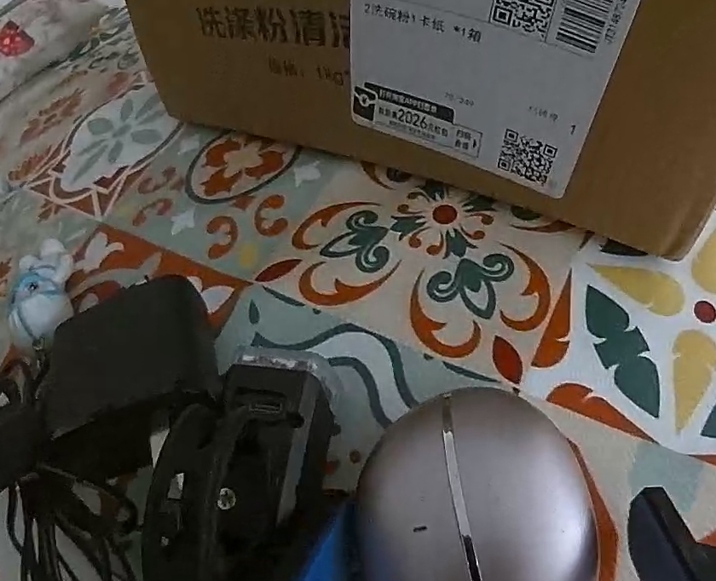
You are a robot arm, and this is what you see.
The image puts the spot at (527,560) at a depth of 3.4 inches.
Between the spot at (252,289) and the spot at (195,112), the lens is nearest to the spot at (252,289).
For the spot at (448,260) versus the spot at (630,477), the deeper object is the spot at (448,260).
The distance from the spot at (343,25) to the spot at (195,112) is 4.0 inches.
